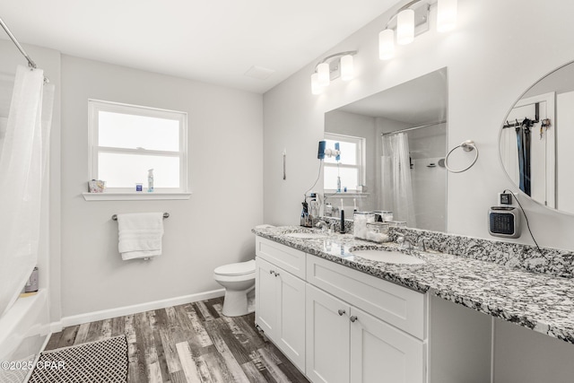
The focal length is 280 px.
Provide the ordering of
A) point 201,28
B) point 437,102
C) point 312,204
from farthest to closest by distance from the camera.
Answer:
point 312,204 → point 201,28 → point 437,102

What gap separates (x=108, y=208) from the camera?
2.59 metres

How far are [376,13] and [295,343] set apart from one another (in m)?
2.22

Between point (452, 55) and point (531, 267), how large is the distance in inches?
43.3

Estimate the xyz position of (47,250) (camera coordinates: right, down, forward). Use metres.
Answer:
(-1.95, 0.48, 2.29)

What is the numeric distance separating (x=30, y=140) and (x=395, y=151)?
2.23 meters

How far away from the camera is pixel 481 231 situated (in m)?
1.38

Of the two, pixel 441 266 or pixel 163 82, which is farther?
pixel 163 82

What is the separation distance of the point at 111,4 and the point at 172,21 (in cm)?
36

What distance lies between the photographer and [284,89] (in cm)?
296

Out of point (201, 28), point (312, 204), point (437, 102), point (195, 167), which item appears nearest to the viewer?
point (437, 102)

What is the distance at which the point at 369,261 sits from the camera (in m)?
1.30

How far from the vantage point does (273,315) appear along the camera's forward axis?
6.74 feet

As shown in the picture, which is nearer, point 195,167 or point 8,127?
point 8,127

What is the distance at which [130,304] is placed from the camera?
2688 millimetres

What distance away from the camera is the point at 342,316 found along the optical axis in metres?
1.38

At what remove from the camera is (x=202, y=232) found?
3037 mm

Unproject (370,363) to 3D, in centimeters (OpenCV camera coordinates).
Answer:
(37, 75, 122)

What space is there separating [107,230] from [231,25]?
2077 millimetres

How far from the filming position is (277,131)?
10.1 feet

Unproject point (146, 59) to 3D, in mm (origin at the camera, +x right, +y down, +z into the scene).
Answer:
(-1265, -1188, 2529)

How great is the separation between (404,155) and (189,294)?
2.50 m

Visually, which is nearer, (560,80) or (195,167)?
(560,80)
